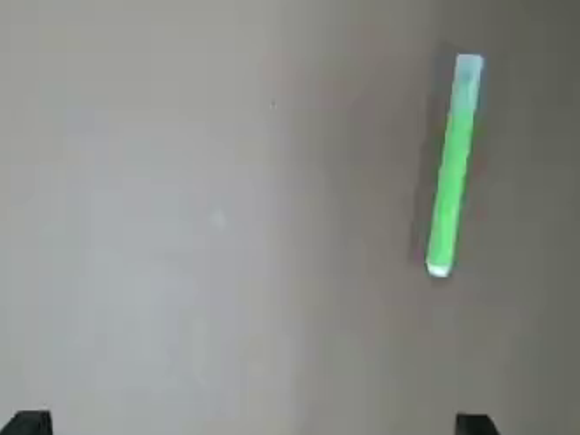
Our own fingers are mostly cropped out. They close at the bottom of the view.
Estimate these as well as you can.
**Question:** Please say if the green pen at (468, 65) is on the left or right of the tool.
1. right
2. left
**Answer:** 1. right

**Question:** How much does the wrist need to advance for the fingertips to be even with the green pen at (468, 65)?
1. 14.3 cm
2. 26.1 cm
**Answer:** 2. 26.1 cm

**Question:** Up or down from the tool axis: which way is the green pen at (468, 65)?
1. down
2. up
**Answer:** 2. up

